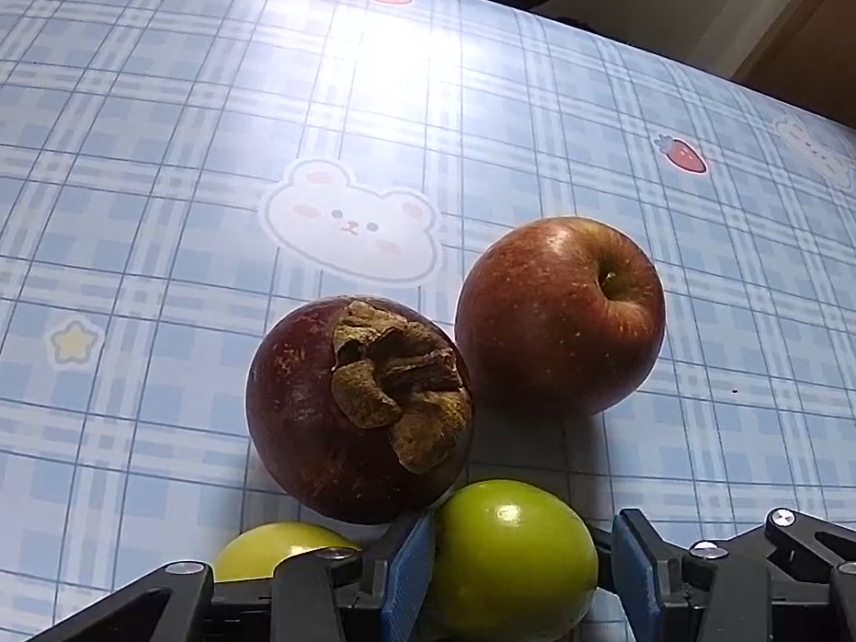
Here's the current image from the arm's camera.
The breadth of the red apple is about 6.3 cm.
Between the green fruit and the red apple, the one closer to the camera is the green fruit.
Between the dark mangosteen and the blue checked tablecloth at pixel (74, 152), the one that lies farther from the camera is the blue checked tablecloth.
